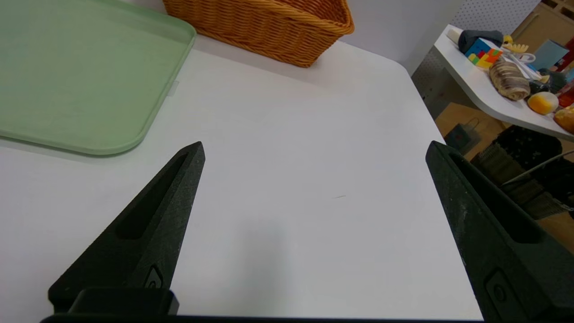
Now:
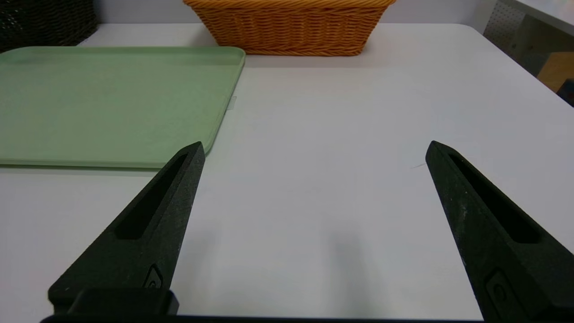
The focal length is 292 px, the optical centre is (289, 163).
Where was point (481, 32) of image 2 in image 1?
[411, 74]
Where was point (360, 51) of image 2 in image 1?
[310, 65]
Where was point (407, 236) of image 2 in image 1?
[318, 263]
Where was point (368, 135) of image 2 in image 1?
[302, 157]
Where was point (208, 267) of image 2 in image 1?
hidden
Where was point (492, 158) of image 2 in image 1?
[395, 199]
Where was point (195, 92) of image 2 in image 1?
[132, 64]
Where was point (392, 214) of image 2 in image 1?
[309, 239]
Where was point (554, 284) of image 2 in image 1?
on the gripper
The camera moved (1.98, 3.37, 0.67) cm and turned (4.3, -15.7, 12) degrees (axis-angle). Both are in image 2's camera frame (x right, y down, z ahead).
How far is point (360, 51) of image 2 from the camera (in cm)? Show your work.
Match in image 1: (310, 65)
Lens distortion: small
Corrected for the turn = (310, 65) rotated by (-4.3, 15.7, -12) degrees = (372, 74)
Parallax in y = 74 - 51 = 23 px
Pixels from centre = 74 - 163 = -89 px
Depth = (focal length * move down - pixels from centre * move ahead) / parallax = (292 * 3.37 - (-89) * 0.67) / 23 = (984.04 - (-59.63)) / 23 = 1043.67 / 23 = 45.4 cm
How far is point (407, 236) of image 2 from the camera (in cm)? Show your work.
Match in image 1: (318, 263)
Lens distortion: small
Corrected for the turn = (318, 263) rotated by (-4.3, 15.7, -12) degrees = (431, 279)
Parallax in y = 279 - 236 = 43 px
Pixels from centre = 279 - 163 = 116 px
Depth = (focal length * move down - pixels from centre * move ahead) / parallax = (292 * 3.37 - 116 * 0.67) / 43 = (984.04 - 77.72) / 43 = 906.32 / 43 = 21.1 cm
